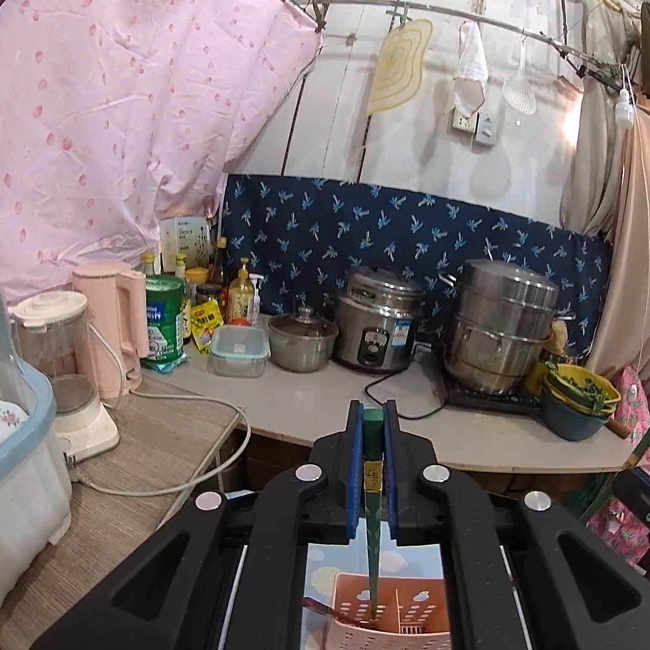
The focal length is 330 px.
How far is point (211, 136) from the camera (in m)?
0.762
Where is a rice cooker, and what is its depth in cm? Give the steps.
Position in the image: (377, 319)
Opposite edges: (335, 314), (417, 328)
Size in the image = sqrt((417 - 335)^2 + (328 - 314)^2) = 83 px
Actual size ≈ 22.8 cm
Distance from the camera = focal length * actual size / size in the image = 330 * 22.8 / 83 = 90.7 cm
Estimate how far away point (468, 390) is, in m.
0.808
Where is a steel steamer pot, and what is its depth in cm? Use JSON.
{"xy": [505, 325], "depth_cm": 74.1}
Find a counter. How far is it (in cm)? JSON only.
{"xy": [319, 405], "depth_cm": 70.3}
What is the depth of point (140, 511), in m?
0.289
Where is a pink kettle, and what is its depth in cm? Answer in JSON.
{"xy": [111, 325], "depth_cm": 43.8}
